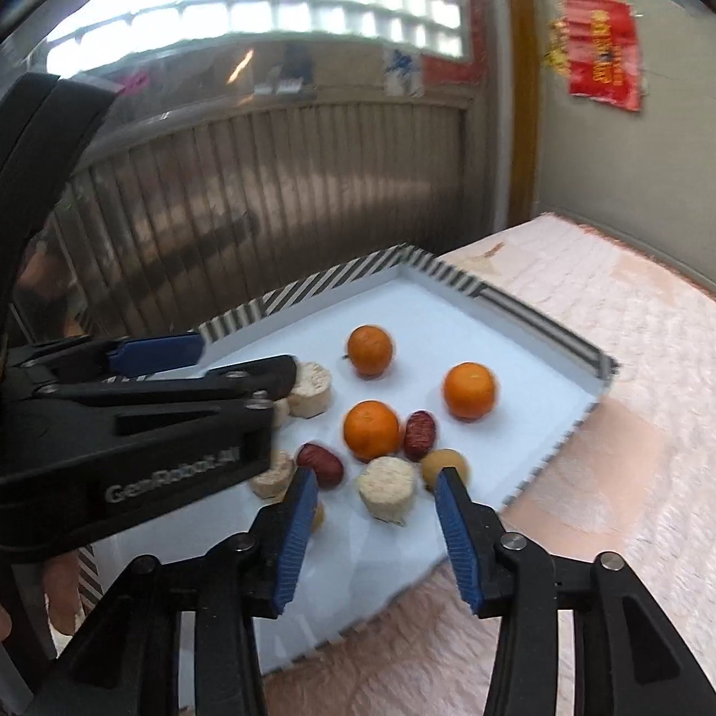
Operator: Before the grasp: does the beige chunk fit within a 7 centimetres grip aperture?
(A) No (B) Yes
Robot: (B) Yes
Operator: How far is the beige chunk from me, looking through this camera?
(A) 8 centimetres (B) 16 centimetres (C) 29 centimetres (D) 5 centimetres
Robot: (B) 16 centimetres
